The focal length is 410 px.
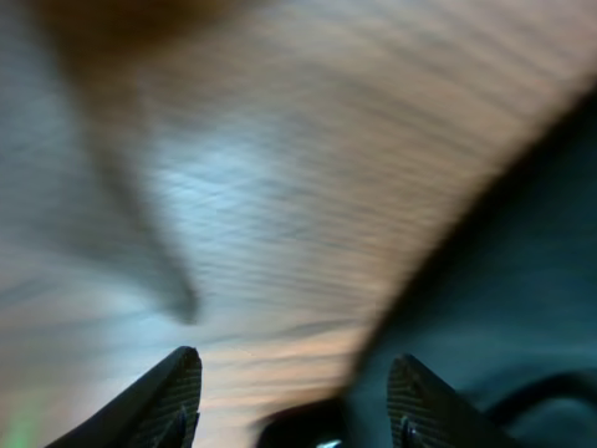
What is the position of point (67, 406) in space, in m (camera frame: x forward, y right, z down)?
(0.119, -0.069, 0.054)

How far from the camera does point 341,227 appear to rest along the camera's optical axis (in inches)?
3.38

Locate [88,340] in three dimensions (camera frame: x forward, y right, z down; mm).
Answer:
(98, -51, 28)

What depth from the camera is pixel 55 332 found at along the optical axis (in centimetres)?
9.4

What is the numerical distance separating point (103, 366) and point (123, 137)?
7.3 cm

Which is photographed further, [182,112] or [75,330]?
[75,330]

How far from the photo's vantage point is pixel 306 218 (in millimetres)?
82

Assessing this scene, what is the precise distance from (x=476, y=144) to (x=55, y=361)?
0.11 meters

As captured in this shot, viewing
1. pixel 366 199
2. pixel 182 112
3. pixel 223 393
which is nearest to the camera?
pixel 182 112

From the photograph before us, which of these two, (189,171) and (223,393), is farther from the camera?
(223,393)

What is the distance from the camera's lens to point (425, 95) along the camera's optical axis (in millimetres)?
67

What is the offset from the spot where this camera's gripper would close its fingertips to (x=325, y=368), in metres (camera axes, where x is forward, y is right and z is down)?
(0.037, 0.010, 0.013)

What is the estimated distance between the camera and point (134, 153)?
6.5cm

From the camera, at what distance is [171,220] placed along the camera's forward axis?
0.249 ft

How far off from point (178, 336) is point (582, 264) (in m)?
0.11

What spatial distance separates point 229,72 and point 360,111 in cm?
2.2

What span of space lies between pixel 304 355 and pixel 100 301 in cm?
6.1

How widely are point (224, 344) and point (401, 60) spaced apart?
8.4 cm

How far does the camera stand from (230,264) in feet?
0.29

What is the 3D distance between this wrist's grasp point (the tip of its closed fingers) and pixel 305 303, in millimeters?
16

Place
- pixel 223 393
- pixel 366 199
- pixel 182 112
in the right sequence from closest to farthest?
1. pixel 182 112
2. pixel 366 199
3. pixel 223 393

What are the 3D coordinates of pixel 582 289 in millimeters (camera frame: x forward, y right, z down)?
(116, 82, 19)

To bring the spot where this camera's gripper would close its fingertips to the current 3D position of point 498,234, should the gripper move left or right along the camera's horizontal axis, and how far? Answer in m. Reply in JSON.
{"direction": "right", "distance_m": 0.048}

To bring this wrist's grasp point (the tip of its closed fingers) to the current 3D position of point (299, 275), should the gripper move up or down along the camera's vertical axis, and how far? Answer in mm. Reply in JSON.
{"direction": "up", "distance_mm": 22}

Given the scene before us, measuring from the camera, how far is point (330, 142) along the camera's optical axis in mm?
70

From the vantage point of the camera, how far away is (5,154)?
0.06m

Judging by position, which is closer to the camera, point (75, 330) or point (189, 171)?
point (189, 171)
